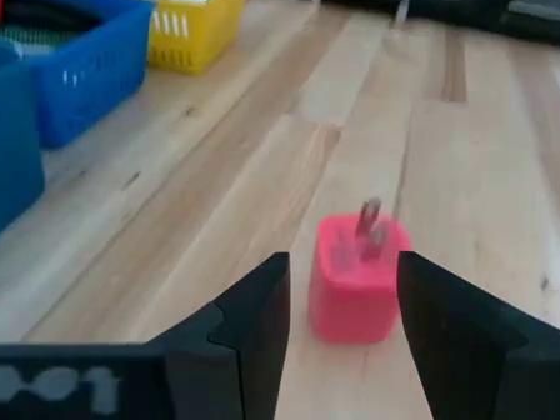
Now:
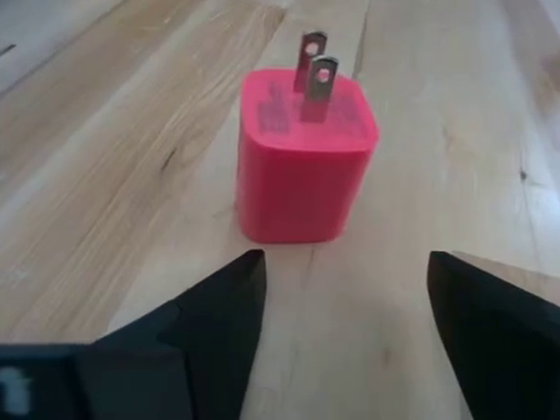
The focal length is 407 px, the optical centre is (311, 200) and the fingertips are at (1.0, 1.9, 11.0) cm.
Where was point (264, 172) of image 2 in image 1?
[333, 300]
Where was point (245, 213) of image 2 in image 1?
[316, 323]
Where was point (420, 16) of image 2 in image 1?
[456, 128]
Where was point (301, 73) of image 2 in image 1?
[362, 225]
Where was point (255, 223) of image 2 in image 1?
[323, 331]
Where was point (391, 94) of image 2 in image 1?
[431, 207]
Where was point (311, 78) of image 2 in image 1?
[367, 238]
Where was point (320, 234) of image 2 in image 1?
[372, 341]
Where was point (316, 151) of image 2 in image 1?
[371, 288]
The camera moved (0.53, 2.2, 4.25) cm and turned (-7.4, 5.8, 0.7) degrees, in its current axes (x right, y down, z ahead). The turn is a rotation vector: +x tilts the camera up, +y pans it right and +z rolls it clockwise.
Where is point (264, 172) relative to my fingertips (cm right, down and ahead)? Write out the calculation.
In image 1: (333, 300)
Lens distortion: small
Corrected for the turn = (333, 300) rotated by (7.4, -5.8, -0.7) degrees = (293, 246)
Shift in y = 246 - 172 = 74 px
Pixels from centre = 246 - 200 = 46 px
Depth = (focal length * move down - pixels from centre * move ahead) / shift = (407 * 2.2 - 46 * 4.25) / 74 = (895.4 - 195.5) / 74 = 699.9 / 74 = 9.5 cm
Right of the camera = (x - centre x) * depth / focal length = (264 - 311) * 9.5 / 407 = -1.1 cm
Down from the camera = (y - centre y) * depth / focal length = (172 - 200) * 9.5 / 407 = -0.7 cm
From the fingertips = (right, down, depth) - fingertips = (-1.1, -0.7, 9.5) - (1.0, 1.9, 11.0) = (-2.1, -2.6, -1.5) cm
Between the fingers? no
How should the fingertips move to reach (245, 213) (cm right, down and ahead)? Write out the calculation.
In image 1: (316, 323)
Lens distortion: small
Corrected for the turn = (316, 323) rotated by (7.4, -5.8, -0.7) degrees = (276, 268)
Shift in y = 268 - 213 = 55 px
Pixels from centre = 268 - 200 = 68 px
Depth = (focal length * move down - pixels from centre * move ahead) / shift = (407 * 2.2 - 68 * 4.25) / 55 = (895.4 - 289) / 55 = 606.4 / 55 = 11.0 cm
Right of the camera = (x - centre x) * depth / focal length = (245 - 311) * 11.0 / 407 = -1.8 cm
Down from the camera = (y - centre y) * depth / focal length = (213 - 200) * 11.0 / 407 = 0.4 cm
From the fingertips = (right, down, depth) - fingertips = (-1.8, 0.4, 11.0) - (1.0, 1.9, 11.0) = (-2.8, -1.5, 0.0) cm
Between the fingers? maybe
